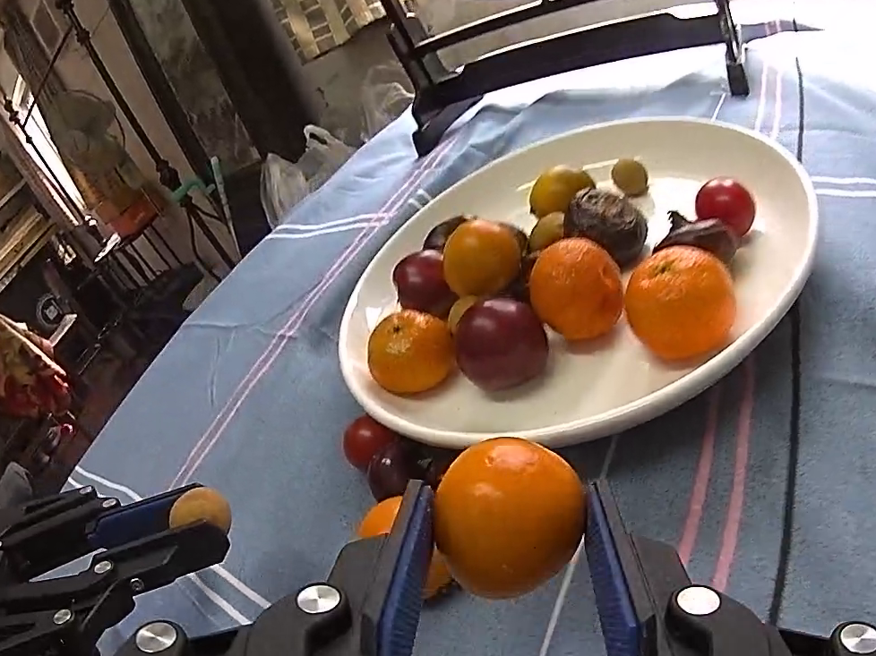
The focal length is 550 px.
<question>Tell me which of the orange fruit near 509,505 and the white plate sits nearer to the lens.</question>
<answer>the orange fruit</answer>
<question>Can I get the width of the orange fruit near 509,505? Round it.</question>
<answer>3 centimeters</answer>
